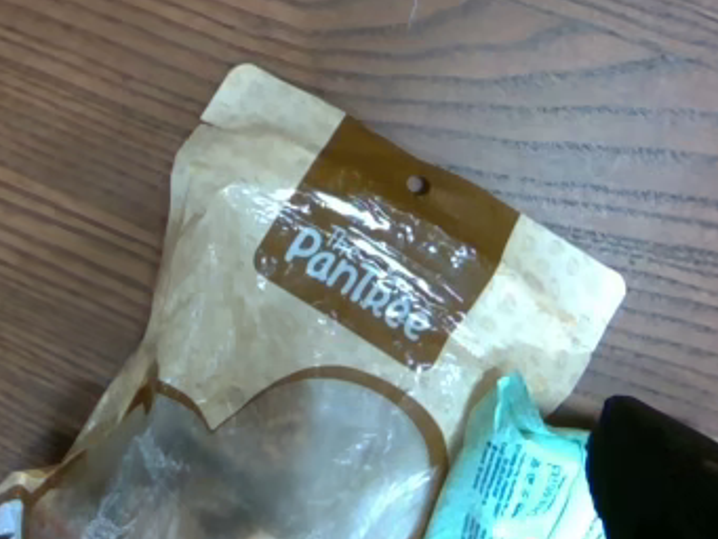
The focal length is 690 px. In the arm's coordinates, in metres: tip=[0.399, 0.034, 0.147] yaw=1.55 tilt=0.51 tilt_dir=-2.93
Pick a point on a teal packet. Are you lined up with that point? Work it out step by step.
Teal packet: pixel (516, 512)
Going straight down, the gripper lands at: (307, 304)
Offset right in the picture ≈ 0.064 m
Offset up in the picture ≈ -0.060 m
Picture right, in the arm's axes = (cos(yaw), sin(yaw)) = (cos(1.55), sin(1.55)) = (0.021, 1.000)
Picture up, in the arm's axes = (-sin(yaw), cos(yaw)) = (-1.000, 0.021)
Move = offset right · picture right + offset up · picture up = 0.064 · (0.021, 1.000) + (-0.060) · (-1.000, 0.021) = (0.061, 0.063) m
Target = tip + move = (0.399, 0.034) + (0.061, 0.063) = (0.460, 0.097) m
Distance to move = √(0.061² + 0.063²) = 0.088 m
Lined up (within 0.02 m)? 0.088 ≥ 0.02, so no
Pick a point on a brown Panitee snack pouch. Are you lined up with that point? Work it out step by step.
Brown Panitee snack pouch: pixel (367, 289)
Going straight down, the gripper lands at: (307, 304)
Offset right in the picture ≈ 0.020 m
Offset up in the picture ≈ 0.005 m
Picture right, in the arm's axes = (cos(yaw), sin(yaw)) = (cos(1.55), sin(1.55)) = (0.021, 1.000)
Picture up, in the arm's axes = (-sin(yaw), cos(yaw)) = (-1.000, 0.021)
Move = offset right · picture right + offset up · picture up = 0.020 · (0.021, 1.000) + 0.005 · (-1.000, 0.021) = (-0.005, 0.020) m
Target = tip + move = (0.399, 0.034) + (-0.005, 0.020) = (0.394, 0.054) m
Distance to move = √((-0.005)² + 0.020²) = 0.021 m
Lined up (within 0.02 m)? 0.021 ≥ 0.02, so no
